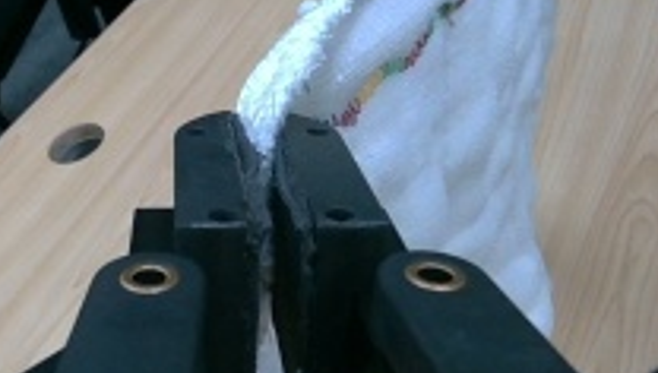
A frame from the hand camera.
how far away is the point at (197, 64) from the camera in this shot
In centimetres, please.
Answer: 58.9 centimetres
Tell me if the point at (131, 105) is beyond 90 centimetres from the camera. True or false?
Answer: false
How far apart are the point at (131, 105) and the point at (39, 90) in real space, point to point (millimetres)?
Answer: 1415 millimetres
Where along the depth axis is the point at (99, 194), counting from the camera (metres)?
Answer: 0.485 metres
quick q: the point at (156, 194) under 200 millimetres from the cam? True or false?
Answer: false
